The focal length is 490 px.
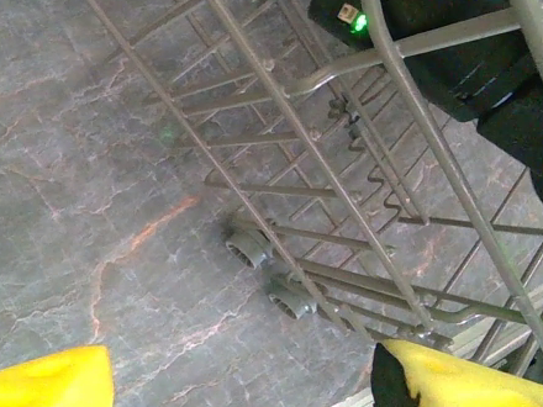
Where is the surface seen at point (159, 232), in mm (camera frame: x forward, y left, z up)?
(307, 72, -19)

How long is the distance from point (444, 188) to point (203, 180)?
24.4cm

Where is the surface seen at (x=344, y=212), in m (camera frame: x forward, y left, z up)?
(0.390, -0.057, -0.007)

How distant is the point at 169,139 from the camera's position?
0.307 metres

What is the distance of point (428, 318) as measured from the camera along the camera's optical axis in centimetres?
20.8

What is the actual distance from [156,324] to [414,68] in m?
0.236

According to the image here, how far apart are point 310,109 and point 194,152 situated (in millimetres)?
101

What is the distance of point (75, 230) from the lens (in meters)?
0.278

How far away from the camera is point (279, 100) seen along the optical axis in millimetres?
160

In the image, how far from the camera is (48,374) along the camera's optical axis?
0.076 meters

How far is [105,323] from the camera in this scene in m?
0.291

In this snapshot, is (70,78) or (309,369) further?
(309,369)

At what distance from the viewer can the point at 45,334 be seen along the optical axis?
272 mm

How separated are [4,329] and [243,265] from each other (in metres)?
0.155

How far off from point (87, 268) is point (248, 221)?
0.107 m

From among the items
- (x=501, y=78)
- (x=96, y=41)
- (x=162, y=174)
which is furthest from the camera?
(x=162, y=174)

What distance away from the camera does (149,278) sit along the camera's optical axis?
1.001 ft

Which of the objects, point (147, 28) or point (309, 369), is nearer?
point (147, 28)

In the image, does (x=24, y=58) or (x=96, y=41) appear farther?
(x=96, y=41)

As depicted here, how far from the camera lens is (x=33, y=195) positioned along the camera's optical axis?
0.264 meters

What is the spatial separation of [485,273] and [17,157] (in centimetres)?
43.3

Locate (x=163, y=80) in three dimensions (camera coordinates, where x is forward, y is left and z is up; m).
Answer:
(0.302, 0.069, 0.078)

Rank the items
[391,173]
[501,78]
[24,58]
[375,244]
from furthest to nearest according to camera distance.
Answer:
[391,173]
[24,58]
[375,244]
[501,78]
